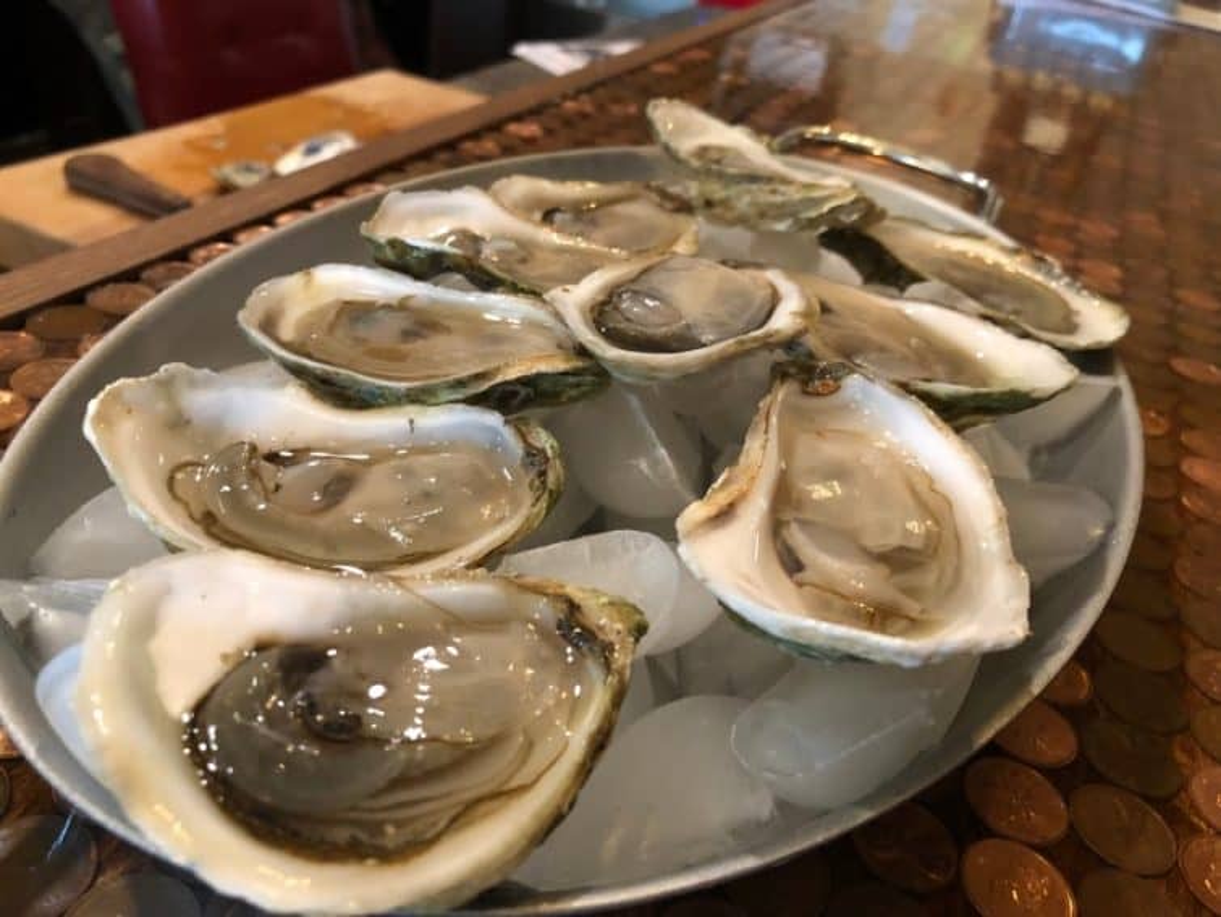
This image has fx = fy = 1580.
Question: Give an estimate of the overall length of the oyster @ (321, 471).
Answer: 3.4 inches

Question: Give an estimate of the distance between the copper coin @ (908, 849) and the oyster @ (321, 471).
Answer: 5.0 inches

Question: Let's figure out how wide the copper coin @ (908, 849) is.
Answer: 0.7 inches

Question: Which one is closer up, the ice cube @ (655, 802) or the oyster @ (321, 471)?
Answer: The ice cube

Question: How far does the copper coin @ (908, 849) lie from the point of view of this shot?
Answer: 10.4 inches

